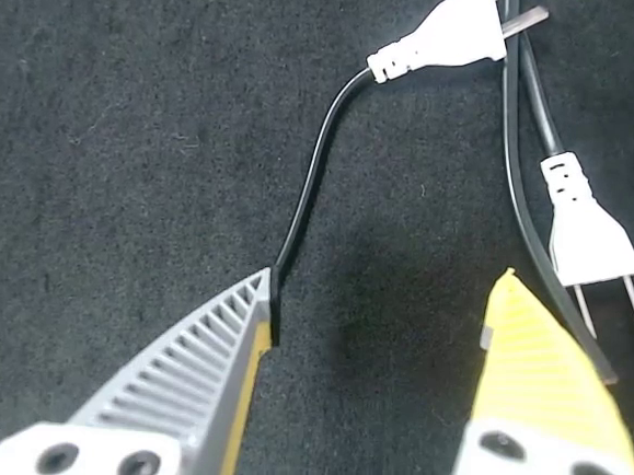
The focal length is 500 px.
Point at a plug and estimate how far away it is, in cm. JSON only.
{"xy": [591, 250], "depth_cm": 13.8}
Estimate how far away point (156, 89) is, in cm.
16.8
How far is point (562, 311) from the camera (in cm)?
13.5
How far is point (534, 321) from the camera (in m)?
0.10
